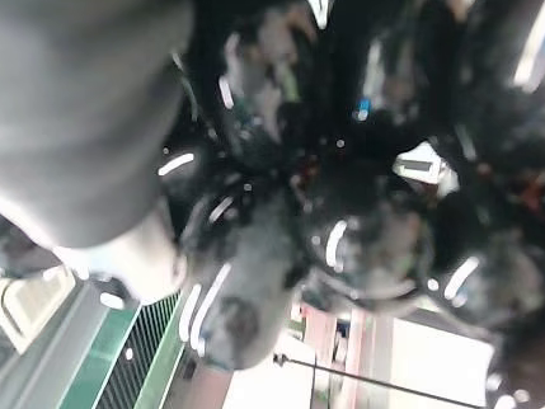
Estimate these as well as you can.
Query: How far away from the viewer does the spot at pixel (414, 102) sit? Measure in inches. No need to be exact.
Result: Around 3 inches.
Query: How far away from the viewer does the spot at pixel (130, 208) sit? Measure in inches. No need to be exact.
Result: Around 3 inches.
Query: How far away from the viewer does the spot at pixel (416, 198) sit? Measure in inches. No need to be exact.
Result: Around 3 inches.
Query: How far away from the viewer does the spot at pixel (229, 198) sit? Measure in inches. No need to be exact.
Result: Around 3 inches.
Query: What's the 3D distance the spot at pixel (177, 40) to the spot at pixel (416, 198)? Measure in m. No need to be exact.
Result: Around 0.05 meters.
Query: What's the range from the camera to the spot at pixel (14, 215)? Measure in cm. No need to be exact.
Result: Around 7 centimeters.
